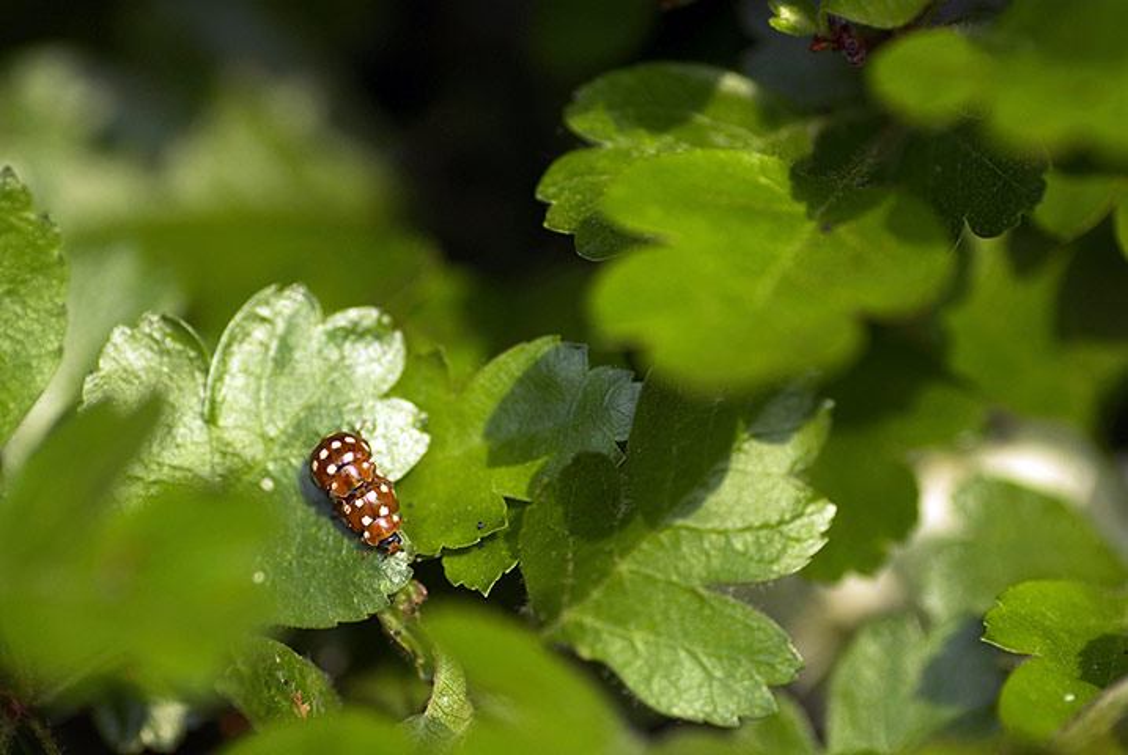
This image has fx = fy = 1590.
open gripper how much for the leaf with ladybird on it near (276, 431), in inches?
=> 0.9 inches
Give me the range from the camera to the leaf with ladybird on it near (276, 431). Give it in inches.
=> 4.0 inches
